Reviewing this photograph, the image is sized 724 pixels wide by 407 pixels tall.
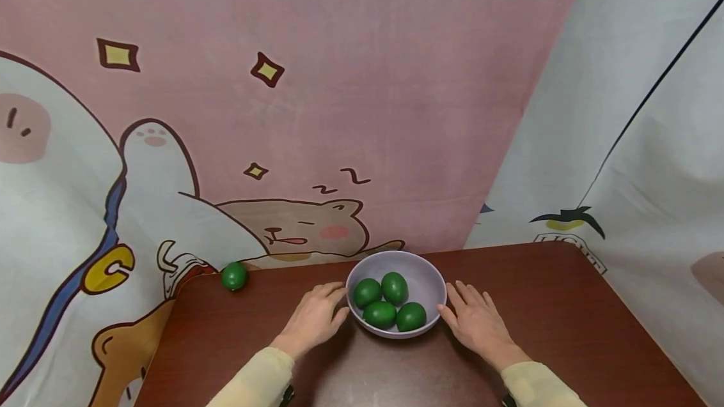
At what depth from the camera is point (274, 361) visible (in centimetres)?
41.0

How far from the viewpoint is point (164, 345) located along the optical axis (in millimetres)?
621

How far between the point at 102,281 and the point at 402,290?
22.34 inches

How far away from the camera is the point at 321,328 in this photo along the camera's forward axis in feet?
1.567

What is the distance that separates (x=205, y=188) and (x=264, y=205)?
0.357 feet

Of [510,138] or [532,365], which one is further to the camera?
[510,138]

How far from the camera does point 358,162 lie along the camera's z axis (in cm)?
50.5

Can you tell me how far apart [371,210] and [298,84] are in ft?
1.000

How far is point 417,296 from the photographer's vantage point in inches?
25.75

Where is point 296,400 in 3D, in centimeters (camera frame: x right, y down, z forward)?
(-12.4, 41.1, 54.6)

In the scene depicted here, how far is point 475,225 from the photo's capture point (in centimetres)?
69.5

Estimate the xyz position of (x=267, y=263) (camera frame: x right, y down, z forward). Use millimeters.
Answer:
(-240, 168, 751)

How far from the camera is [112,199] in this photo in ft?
1.709

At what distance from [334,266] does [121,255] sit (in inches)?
18.46

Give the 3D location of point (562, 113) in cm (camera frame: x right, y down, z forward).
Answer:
(29.8, -14.9, 46.4)

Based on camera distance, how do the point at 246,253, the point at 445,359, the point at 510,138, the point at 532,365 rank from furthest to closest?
the point at 246,253 → the point at 445,359 → the point at 510,138 → the point at 532,365

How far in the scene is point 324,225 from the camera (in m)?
0.638

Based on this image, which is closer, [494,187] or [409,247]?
[494,187]

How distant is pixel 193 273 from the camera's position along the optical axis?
2.580ft

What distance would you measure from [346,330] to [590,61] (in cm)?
64.7

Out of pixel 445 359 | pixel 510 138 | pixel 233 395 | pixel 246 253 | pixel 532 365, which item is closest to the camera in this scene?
pixel 233 395

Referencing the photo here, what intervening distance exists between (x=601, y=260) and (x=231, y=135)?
0.818 m
